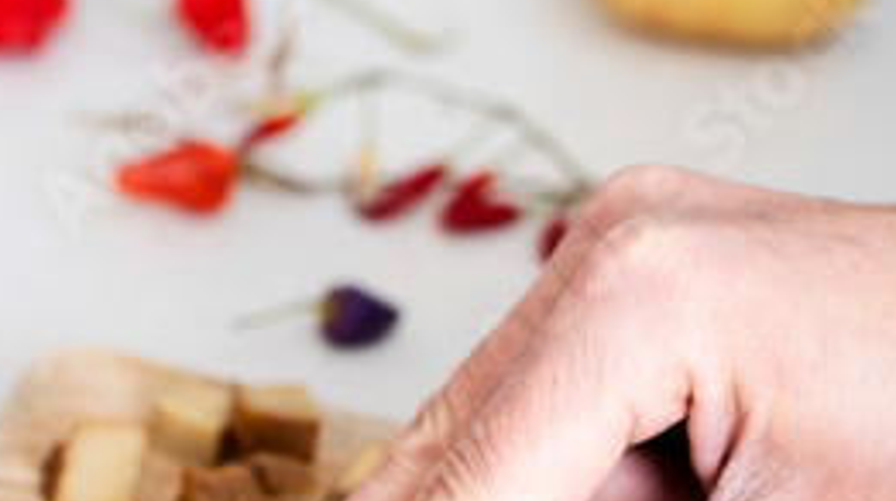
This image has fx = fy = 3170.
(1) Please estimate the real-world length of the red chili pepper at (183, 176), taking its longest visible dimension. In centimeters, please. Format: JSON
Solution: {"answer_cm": 3.1}
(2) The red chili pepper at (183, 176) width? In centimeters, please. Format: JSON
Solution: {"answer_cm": 1.8}
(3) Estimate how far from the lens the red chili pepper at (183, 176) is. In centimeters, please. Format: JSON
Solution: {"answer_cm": 82.1}
